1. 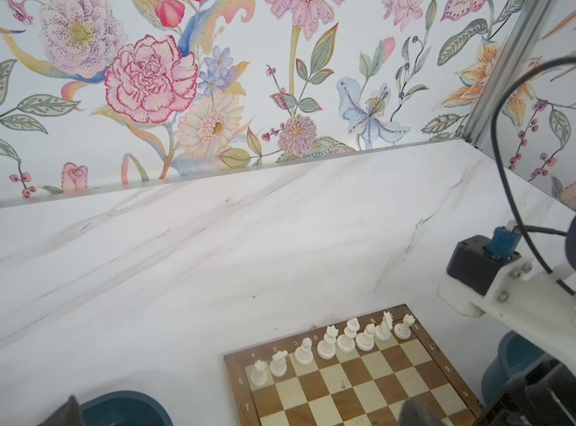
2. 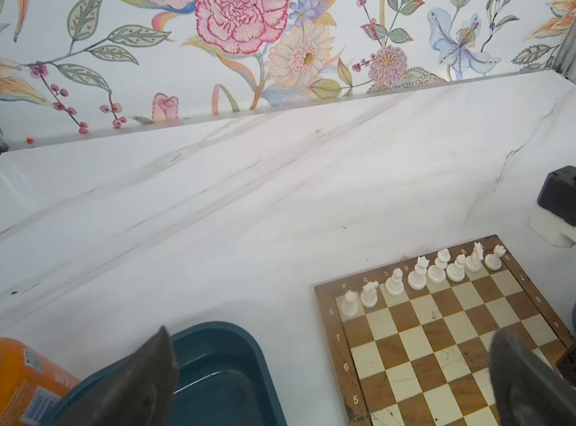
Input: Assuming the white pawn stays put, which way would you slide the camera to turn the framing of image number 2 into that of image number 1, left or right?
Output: right
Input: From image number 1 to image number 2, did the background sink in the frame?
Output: no
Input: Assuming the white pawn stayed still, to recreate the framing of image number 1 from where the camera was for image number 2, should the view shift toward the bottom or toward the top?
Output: toward the top
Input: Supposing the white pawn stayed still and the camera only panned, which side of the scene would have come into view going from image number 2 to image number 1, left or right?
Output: right
